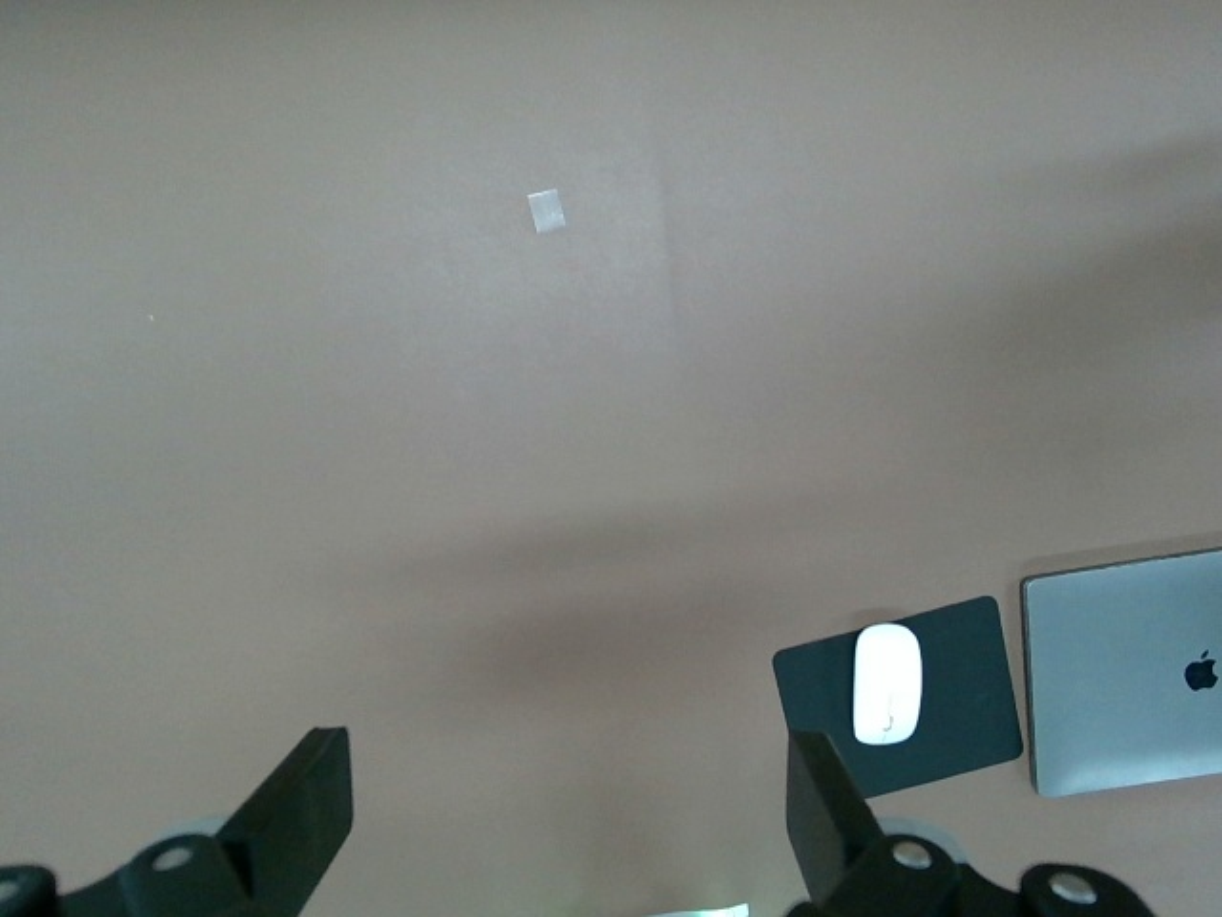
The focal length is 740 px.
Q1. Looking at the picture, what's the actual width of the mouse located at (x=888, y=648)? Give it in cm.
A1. 5.9 centimetres or so.

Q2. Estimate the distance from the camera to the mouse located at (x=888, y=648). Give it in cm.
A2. 64.3 centimetres or so.

